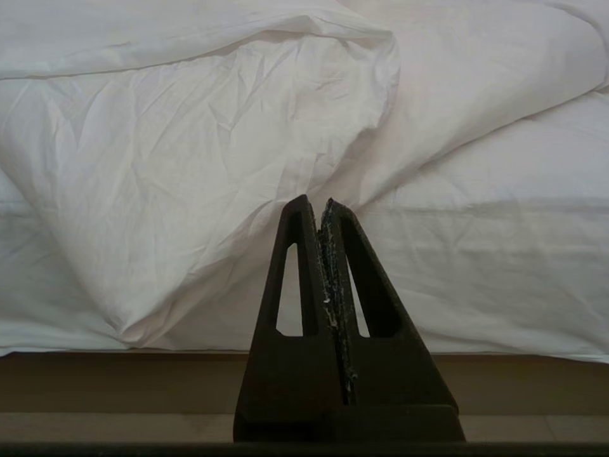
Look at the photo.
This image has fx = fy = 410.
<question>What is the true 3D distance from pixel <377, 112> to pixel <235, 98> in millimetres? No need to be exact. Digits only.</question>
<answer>126</answer>
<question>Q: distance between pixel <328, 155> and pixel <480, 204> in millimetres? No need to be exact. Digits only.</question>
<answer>195</answer>
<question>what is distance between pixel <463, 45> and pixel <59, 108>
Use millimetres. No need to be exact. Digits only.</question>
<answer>439</answer>
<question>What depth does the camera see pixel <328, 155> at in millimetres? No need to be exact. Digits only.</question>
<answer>336</answer>
